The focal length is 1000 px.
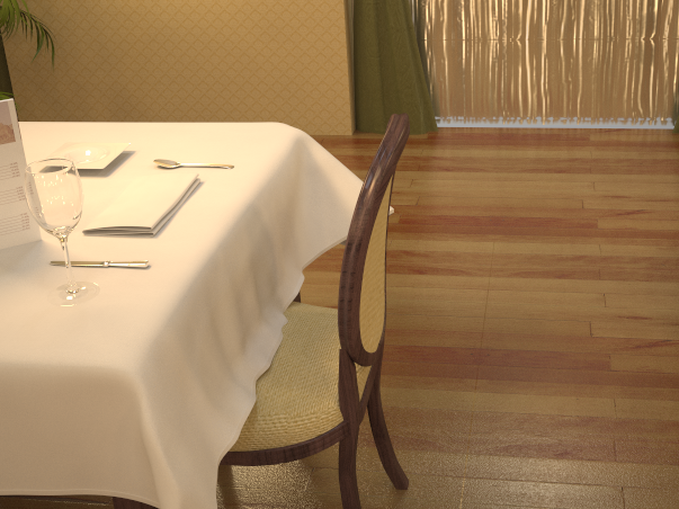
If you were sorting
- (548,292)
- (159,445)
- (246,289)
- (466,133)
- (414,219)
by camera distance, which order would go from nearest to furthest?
(159,445)
(246,289)
(548,292)
(414,219)
(466,133)

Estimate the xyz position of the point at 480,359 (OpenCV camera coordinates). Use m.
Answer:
(0.40, 0.30, 2.82)

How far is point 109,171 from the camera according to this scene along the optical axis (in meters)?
2.20

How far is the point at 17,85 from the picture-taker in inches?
191

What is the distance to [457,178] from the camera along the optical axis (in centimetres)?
406

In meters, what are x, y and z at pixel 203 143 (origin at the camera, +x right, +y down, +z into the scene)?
(-0.32, -0.26, 2.34)

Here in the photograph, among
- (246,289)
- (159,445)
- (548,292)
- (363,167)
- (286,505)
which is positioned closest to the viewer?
(159,445)

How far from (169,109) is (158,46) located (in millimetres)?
304

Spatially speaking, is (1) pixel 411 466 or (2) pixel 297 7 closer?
(1) pixel 411 466

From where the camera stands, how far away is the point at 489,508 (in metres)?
2.26

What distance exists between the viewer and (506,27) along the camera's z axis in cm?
443

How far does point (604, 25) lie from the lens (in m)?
4.34

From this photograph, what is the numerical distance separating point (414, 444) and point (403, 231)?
1.27 m

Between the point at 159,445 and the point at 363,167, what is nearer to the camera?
the point at 159,445

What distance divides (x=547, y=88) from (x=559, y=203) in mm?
944

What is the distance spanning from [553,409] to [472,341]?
40 centimetres

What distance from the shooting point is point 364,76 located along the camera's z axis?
4524 mm

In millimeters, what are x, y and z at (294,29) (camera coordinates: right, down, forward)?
(-201, -1006, 4449)

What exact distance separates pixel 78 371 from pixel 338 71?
3.19 meters

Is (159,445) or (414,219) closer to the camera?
(159,445)

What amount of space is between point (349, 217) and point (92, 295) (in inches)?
33.0

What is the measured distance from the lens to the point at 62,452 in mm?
1568

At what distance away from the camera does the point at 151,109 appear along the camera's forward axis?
476cm
